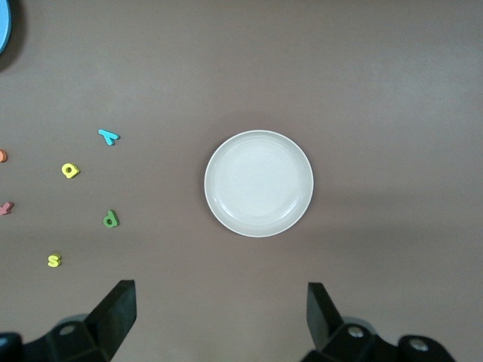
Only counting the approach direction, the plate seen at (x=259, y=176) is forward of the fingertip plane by 15.4 inches.
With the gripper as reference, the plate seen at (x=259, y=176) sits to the right.
